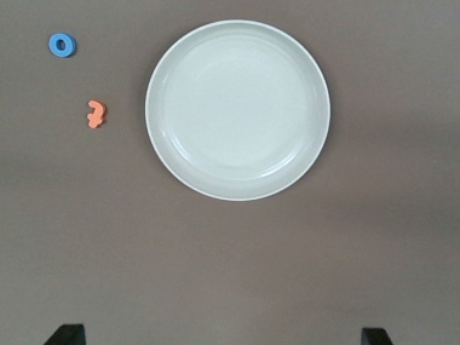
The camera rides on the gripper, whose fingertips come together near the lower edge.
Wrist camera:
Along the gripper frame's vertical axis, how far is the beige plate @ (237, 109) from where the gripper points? up: 8.2 centimetres
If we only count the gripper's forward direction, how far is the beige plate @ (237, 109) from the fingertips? 37.2 centimetres
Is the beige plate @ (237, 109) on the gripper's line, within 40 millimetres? nope
